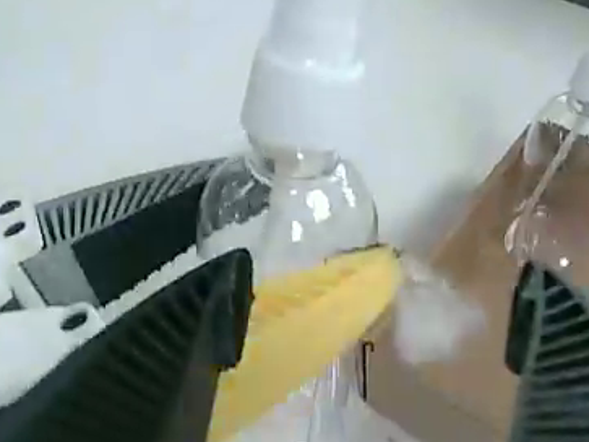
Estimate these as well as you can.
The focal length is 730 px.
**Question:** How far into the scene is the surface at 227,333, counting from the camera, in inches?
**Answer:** 4.9 in

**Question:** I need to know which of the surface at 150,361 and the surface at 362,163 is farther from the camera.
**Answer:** The surface at 362,163

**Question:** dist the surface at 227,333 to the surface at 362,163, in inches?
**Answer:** 12.6 in

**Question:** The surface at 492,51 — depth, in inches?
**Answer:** 19.6 in

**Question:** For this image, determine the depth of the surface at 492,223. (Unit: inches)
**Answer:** 14.8 in

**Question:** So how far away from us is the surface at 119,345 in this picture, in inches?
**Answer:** 4.2 in

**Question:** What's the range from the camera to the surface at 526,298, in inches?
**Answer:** 4.6 in

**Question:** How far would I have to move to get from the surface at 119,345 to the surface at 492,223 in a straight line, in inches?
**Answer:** 11.7 in

